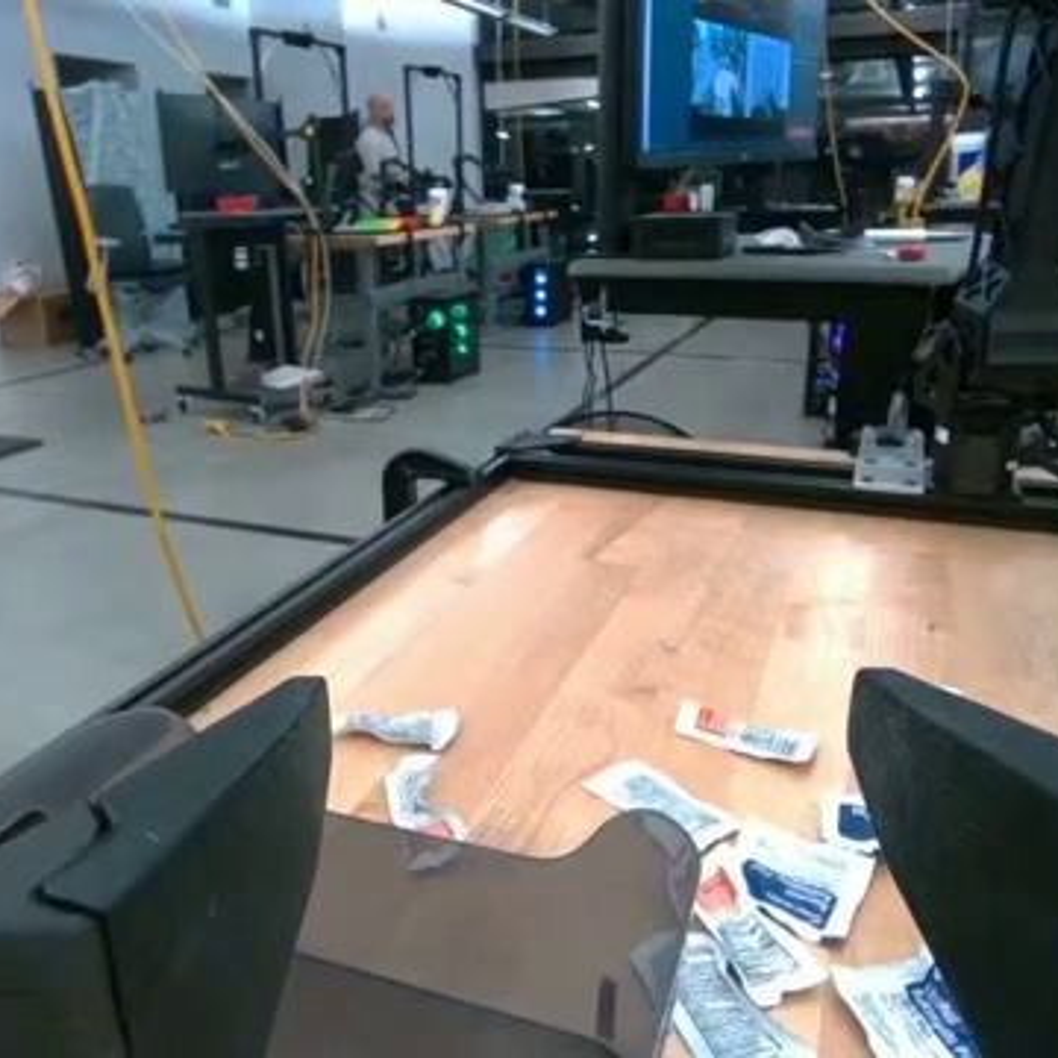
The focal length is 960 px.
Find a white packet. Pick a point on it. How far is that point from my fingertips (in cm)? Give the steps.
Where the fingertips would meet: at (584, 705), depth: about 11.0 cm
White packet: at (636, 789), depth: about 39.6 cm
Ahead = object depth - fingertip depth = 39.6 - 11.0 = 28.6 cm
Right of the fingertips: about 4.8 cm
Down from the fingertips: about 8.5 cm
Straight-line distance = sqrt(ahead^2 + right^2 + down^2) = sqrt(28.6^2 + 4.8^2 + 8.5^2) = 30.2 cm
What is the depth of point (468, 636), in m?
0.535
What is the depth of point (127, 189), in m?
4.511
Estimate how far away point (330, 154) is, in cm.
440.2
